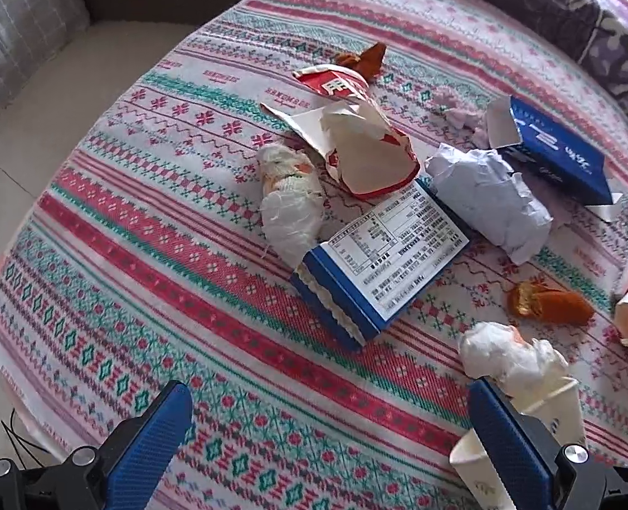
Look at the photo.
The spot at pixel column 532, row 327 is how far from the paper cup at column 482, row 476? 106 mm
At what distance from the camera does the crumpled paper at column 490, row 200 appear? 182 mm
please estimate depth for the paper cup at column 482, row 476 134 mm
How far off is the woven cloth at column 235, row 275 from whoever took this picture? 205 mm
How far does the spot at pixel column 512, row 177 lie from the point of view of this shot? 177 mm
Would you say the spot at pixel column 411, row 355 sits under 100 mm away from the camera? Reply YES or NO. NO
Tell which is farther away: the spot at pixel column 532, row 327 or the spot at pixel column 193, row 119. The spot at pixel column 193, row 119
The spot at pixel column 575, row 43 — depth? 328 mm
